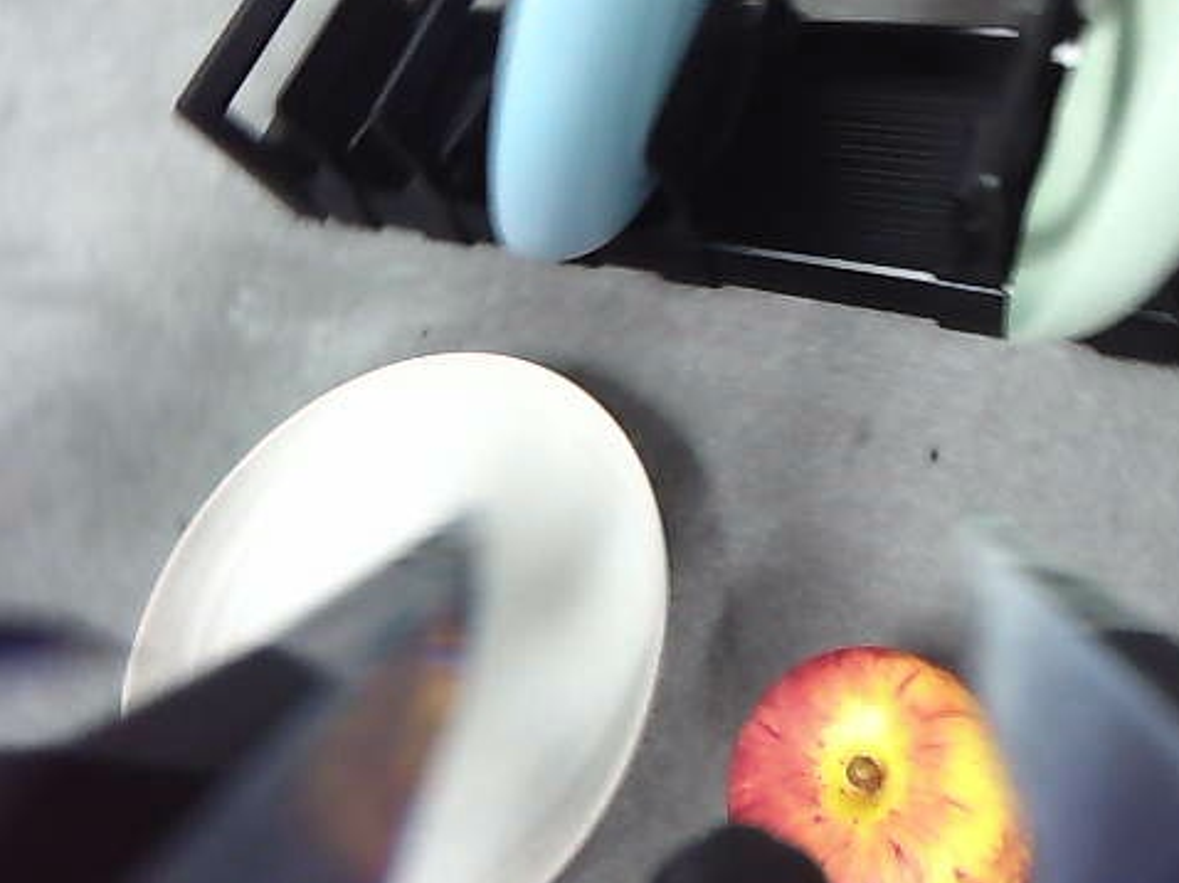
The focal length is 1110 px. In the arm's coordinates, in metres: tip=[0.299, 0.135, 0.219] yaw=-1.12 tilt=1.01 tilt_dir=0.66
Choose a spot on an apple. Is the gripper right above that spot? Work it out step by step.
Apple: at (876, 788)
Spot straight below the gripper: (917, 802)
Error right in the image ≈ -0.009 m
Error up in the image ≈ 0.004 m
Image right, in the arm's axes = (cos(yaw), sin(yaw)) = (cos(-1.12), sin(-1.12)) = (0.436, -0.900)
Image up, in the arm's axes = (-sin(yaw), cos(yaw)) = (0.900, 0.436)
Move = error right · image right + error up · image up = -0.009 · (0.436, -0.900) + 0.004 · (0.900, 0.436) = (0.000, 0.010) m
Target = tip + move = (0.299, 0.135) + (0.000, 0.010) = (0.299, 0.145) m
Distance to move = √(0.000² + 0.010²) = 0.010 m
Lined up (within 0.02 m)? 0.010 < 0.02, so yes
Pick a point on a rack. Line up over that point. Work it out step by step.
Rack: at (876, 159)
Spot straight below the gripper: (917, 802)
Error right in the image ≈ 0.001 m
Error up in the image ≈ 0.229 m
Image right, in the arm's axes = (cos(yaw), sin(yaw)) = (cos(-1.12), sin(-1.12)) = (0.436, -0.900)
Image up, in the arm's axes = (-sin(yaw), cos(yaw)) = (0.900, 0.436)
Move = error right · image right + error up · image up = 0.001 · (0.436, -0.900) + 0.229 · (0.900, 0.436) = (0.207, 0.099) m
Target = tip + move = (0.299, 0.135) + (0.207, 0.099) = (0.506, 0.234) m
Distance to move = √(0.207² + 0.099²) = 0.229 m
Lined up before moving (within 0.02 m)? 0.229 ≥ 0.02, so no
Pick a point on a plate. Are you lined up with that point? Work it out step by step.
Plate: at (519, 504)
Spot straight below the gripper: (917, 802)
Error right in the image ≈ -0.137 m
Error up in the image ≈ 0.115 m
Image right, in the arm's axes = (cos(yaw), sin(yaw)) = (cos(-1.12), sin(-1.12)) = (0.436, -0.900)
Image up, in the arm's axes = (-sin(yaw), cos(yaw)) = (0.900, 0.436)
Move = error right · image right + error up · image up = -0.137 · (0.436, -0.900) + 0.115 · (0.900, 0.436) = (0.044, 0.173) m
Target = tip + move = (0.299, 0.135) + (0.044, 0.173) = (0.343, 0.308) m
Distance to move = √(0.044² + 0.173²) = 0.179 m
Lined up (within 0.02 m)? 0.179 ≥ 0.02, so no
